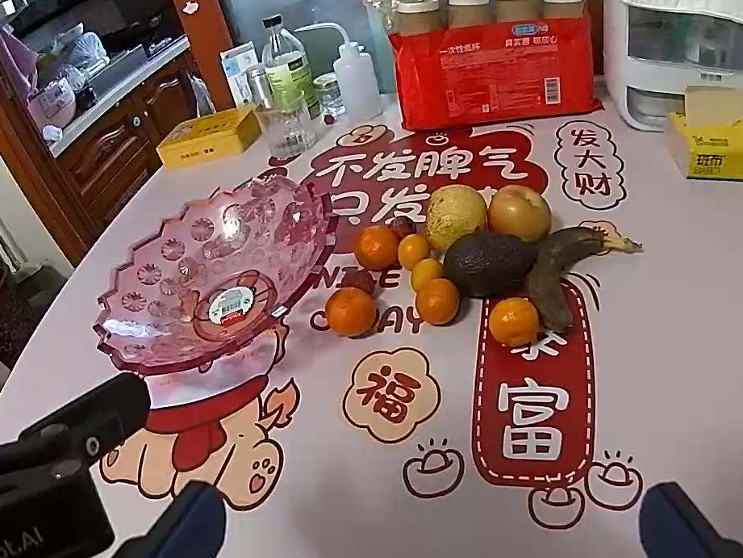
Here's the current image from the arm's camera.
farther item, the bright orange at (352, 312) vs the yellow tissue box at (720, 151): The yellow tissue box
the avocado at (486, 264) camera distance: 42.7 cm
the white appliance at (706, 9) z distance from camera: 43.0 cm
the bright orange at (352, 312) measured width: 4.6 cm
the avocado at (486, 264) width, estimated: 7.6 cm
